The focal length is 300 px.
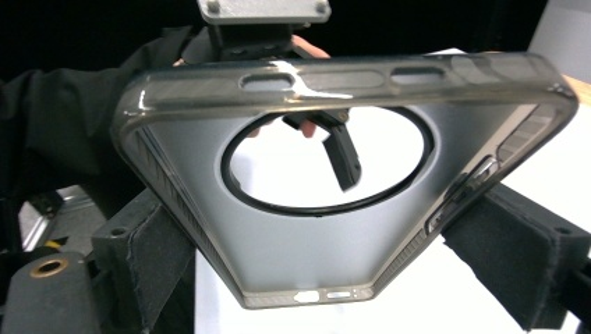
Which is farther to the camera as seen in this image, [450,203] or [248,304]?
[248,304]

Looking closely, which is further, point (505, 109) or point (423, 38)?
point (423, 38)

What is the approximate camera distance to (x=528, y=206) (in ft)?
0.236

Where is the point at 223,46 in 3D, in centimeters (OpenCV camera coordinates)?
(-4.0, -6.8, 17.1)

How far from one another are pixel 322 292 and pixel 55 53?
98.6cm

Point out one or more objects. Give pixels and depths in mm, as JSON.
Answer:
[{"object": "case", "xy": [279, 244], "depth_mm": 95}]

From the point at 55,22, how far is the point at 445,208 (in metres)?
1.021

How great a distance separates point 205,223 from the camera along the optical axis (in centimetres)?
8.2

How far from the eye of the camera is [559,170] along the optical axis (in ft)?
1.007

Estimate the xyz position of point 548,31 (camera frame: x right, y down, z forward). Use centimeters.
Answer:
(112.4, -60.1, 133.4)

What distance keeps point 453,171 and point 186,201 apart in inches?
2.43

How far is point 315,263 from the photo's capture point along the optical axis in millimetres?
115

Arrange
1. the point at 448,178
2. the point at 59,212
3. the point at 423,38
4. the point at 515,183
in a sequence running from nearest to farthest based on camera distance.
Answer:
the point at 448,178, the point at 515,183, the point at 423,38, the point at 59,212

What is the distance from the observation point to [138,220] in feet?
0.227

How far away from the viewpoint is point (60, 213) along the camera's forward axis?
58.07 inches

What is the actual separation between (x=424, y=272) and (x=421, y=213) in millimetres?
186

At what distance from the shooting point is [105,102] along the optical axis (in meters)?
0.290

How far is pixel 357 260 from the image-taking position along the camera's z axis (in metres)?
0.115
